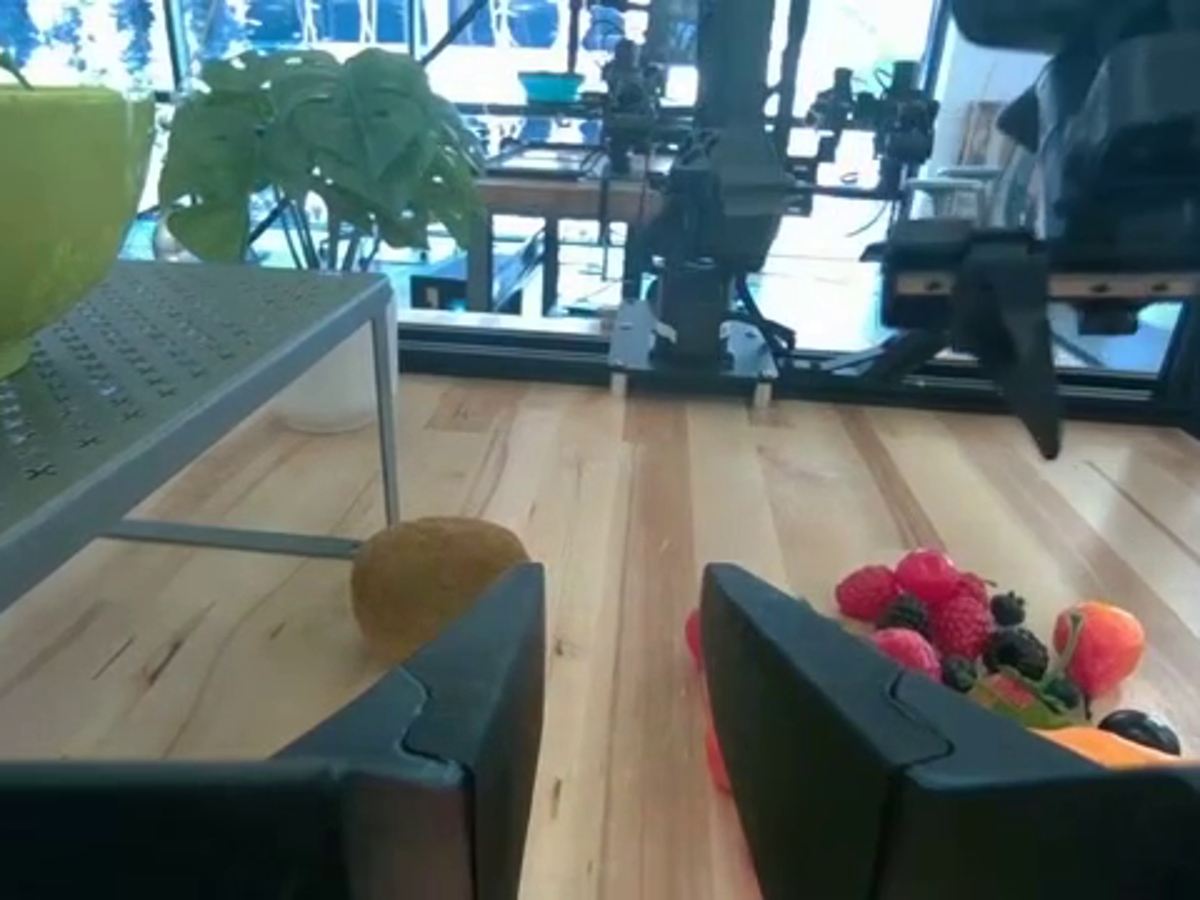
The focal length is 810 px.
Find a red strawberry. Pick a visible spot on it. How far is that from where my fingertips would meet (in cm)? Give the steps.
Where the fingertips would meet: pixel (638, 599), depth ~ 11.0 cm
Red strawberry: pixel (961, 621), depth ~ 33.5 cm
Ahead = object depth - fingertip depth = 33.5 - 11.0 = 22.5 cm
Right of the fingertips ~ 15.5 cm
Down from the fingertips ~ 4.9 cm
Total distance = sqrt(ahead**2 + right**2 + down**2) = sqrt(22.5**2 + 15.5**2 + 4.9**2) = 27.8 cm
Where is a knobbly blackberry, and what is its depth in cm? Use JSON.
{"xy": [1016, 651], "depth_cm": 32.1}
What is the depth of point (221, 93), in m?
0.409
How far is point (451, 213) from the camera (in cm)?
43.0
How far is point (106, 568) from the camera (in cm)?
37.4
